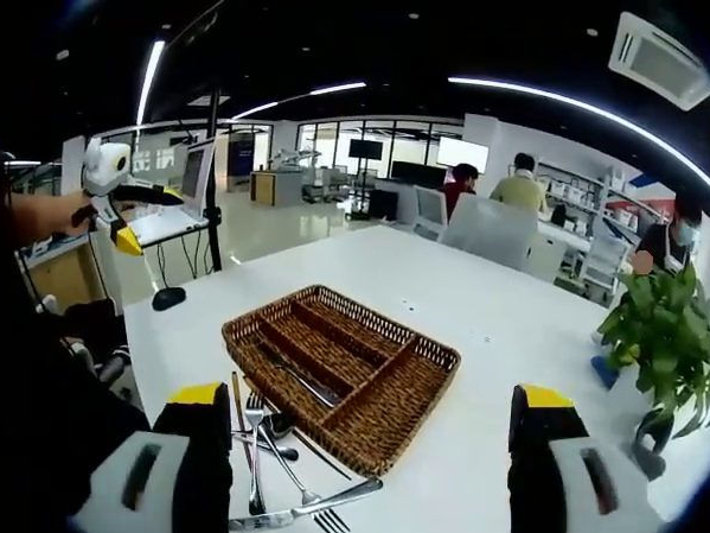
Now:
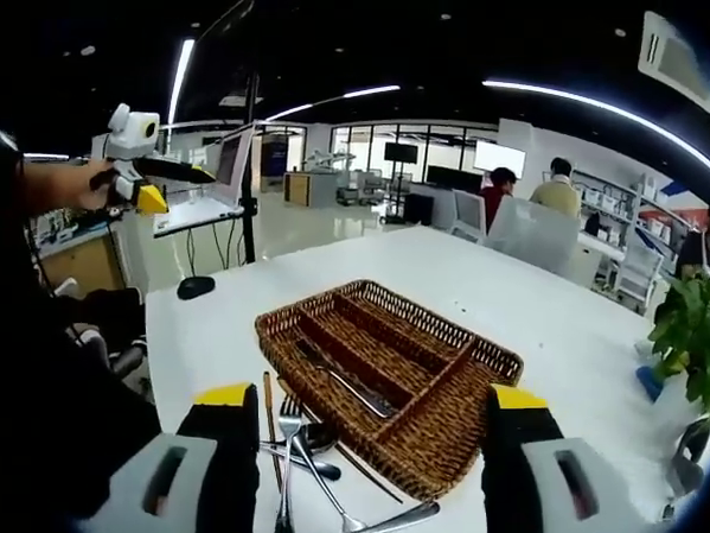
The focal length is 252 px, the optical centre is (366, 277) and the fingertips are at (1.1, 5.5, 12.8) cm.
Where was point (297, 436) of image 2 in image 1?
[262, 425]
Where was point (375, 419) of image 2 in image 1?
[325, 409]
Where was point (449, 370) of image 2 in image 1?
[389, 365]
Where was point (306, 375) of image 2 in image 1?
[267, 373]
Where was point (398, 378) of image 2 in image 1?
[346, 372]
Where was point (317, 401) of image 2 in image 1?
[275, 395]
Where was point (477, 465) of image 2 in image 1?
[411, 448]
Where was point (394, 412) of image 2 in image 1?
[339, 402]
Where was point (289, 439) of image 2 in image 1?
[255, 428]
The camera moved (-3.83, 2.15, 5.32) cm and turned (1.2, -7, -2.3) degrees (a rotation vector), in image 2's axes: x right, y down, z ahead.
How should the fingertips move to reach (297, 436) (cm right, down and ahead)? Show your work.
Match in image 1: (262, 425)
Lens distortion: too large to triangulate
Depth by eye ≈ 23.8 cm
Right of the camera ≈ -7.9 cm
Down from the camera ≈ 18.2 cm
From the fingertips = (right, down, depth) - fingertips = (-7.9, 18.2, 23.8) - (1.1, 5.5, 12.8) = (-9.0, 12.7, 11.0) cm
Would the fingertips close on that exact spot? no
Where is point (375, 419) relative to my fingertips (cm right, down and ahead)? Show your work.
Match in image 1: (325, 409)
Lens distortion: too large to triangulate
Depth by eye ≈ 27.7 cm
Right of the camera ≈ 1.1 cm
Down from the camera ≈ 17.7 cm
From the fingertips = (right, down, depth) - fingertips = (1.1, 17.7, 27.7) - (1.1, 5.5, 12.8) = (0.0, 12.2, 14.9) cm
Would the fingertips close on that exact spot? no
